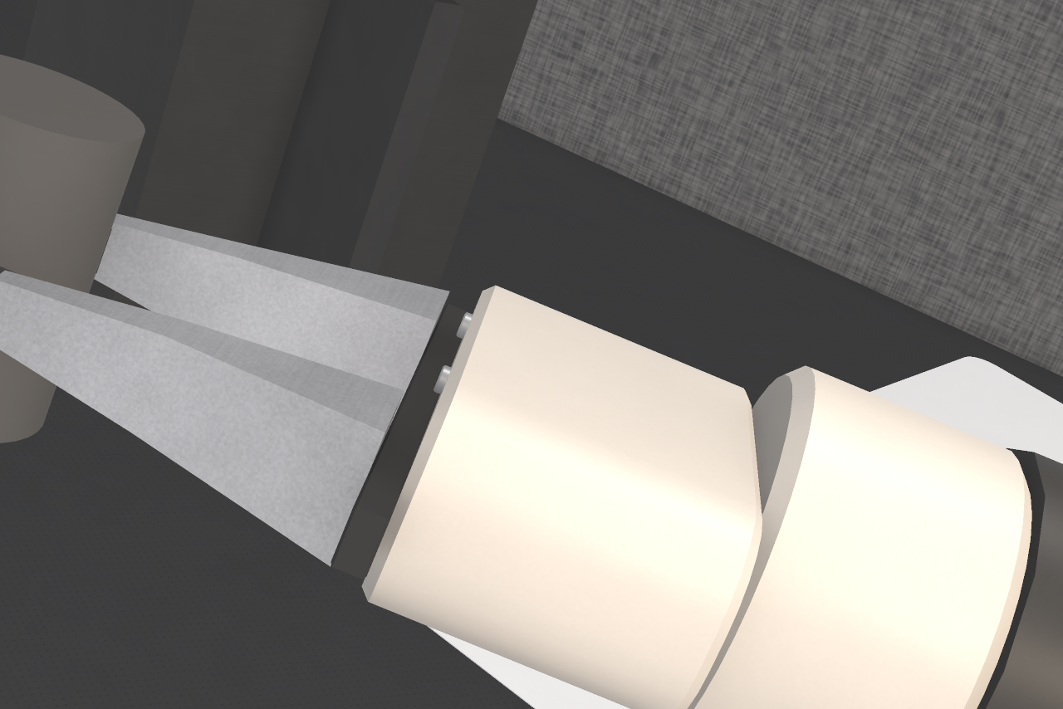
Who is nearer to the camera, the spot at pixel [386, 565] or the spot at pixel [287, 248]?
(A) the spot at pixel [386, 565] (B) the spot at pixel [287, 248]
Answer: A
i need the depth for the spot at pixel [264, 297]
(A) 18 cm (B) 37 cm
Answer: B
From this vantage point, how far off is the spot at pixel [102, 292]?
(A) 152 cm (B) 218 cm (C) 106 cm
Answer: B
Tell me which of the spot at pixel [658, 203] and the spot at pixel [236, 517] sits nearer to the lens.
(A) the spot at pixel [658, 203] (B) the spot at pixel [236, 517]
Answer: B
